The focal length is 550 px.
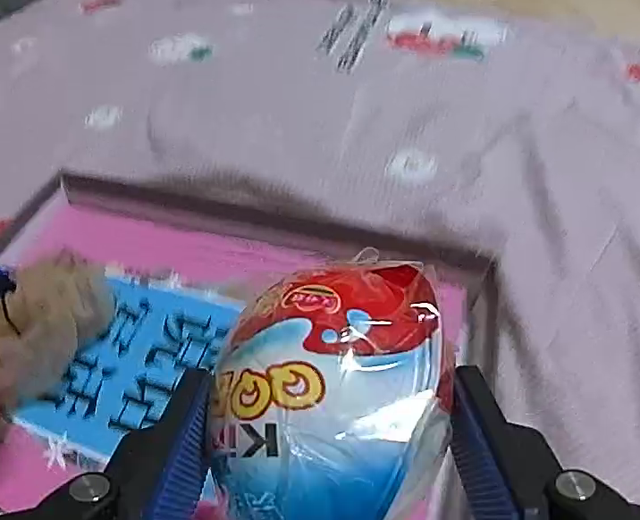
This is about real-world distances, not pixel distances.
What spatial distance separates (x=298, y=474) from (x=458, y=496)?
0.564ft

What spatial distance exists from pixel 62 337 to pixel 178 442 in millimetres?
203

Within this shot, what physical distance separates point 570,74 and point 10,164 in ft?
1.884

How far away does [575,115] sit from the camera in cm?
46.9

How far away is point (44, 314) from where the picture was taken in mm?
266

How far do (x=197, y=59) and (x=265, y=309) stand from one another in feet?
1.638

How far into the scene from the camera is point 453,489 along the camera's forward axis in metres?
0.235

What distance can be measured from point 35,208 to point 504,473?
358 millimetres

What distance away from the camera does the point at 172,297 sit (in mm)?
324

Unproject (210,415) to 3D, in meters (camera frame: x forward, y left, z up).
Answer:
(0.103, 0.021, -0.030)

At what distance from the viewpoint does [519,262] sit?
1.099ft

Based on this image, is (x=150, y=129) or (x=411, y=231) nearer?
(x=411, y=231)

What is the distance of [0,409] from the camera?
0.858 ft

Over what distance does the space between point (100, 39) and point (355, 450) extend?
640mm

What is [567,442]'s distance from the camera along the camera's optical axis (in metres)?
0.249

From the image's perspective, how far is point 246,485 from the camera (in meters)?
0.090

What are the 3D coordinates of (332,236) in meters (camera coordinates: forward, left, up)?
(0.337, -0.007, 0.014)

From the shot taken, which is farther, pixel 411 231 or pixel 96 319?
pixel 411 231

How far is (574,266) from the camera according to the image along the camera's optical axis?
0.333 meters

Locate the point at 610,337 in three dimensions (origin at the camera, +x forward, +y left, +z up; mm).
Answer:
(295, -174, -48)

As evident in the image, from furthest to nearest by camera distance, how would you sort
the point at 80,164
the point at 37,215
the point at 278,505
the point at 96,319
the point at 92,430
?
the point at 80,164, the point at 37,215, the point at 96,319, the point at 92,430, the point at 278,505

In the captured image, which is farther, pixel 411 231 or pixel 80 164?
pixel 80 164

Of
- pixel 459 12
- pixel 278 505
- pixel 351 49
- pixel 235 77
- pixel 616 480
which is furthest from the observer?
pixel 459 12
